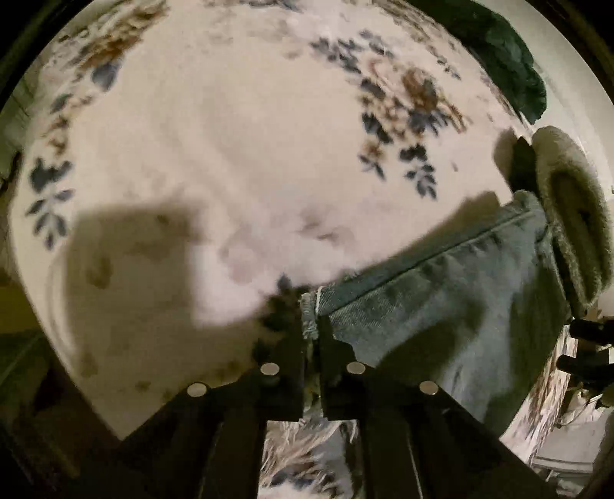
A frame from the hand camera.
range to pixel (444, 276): 150 mm
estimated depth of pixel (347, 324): 126 mm
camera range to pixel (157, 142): 115 mm
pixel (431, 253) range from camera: 152 mm
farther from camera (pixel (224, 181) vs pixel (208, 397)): pixel (224, 181)
